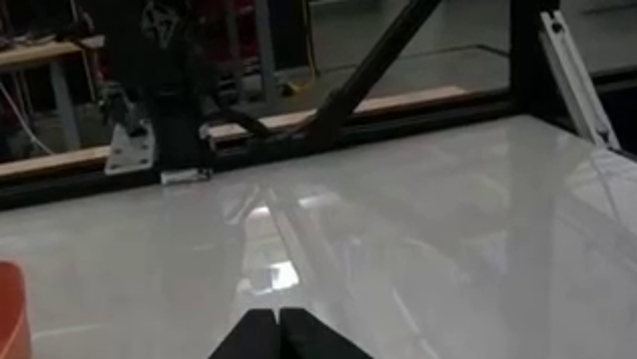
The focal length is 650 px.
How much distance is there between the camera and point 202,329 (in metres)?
0.401

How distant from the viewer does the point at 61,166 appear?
2.294 ft

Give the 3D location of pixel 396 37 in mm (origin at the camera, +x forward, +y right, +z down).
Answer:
(672, 73, -138)

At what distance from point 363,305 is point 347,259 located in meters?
0.064

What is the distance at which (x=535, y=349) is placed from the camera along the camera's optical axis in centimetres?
36.2

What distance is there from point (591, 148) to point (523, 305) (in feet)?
0.900

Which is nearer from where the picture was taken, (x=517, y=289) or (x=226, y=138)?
(x=517, y=289)

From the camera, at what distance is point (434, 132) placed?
72.1 cm

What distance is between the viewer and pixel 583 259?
449 mm

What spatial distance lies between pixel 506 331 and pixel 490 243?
0.358ft

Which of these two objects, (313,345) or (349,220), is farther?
(349,220)

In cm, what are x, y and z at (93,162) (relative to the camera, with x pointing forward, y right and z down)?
(70.2, -25.0, -2.0)

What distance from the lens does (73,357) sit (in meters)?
0.380

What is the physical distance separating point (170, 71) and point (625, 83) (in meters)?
0.467

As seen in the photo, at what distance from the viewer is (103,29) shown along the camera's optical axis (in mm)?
557

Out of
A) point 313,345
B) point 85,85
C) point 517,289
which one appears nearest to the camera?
point 313,345

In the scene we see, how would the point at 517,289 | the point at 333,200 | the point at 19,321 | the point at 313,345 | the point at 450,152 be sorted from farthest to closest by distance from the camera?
the point at 450,152 → the point at 333,200 → the point at 517,289 → the point at 19,321 → the point at 313,345

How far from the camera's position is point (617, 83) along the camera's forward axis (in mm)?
736

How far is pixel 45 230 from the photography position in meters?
0.571

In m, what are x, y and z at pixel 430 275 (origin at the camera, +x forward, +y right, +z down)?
(0.444, 0.072, 0.064)

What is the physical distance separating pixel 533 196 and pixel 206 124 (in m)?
0.321

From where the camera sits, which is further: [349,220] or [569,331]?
[349,220]

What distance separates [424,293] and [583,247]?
0.119 metres
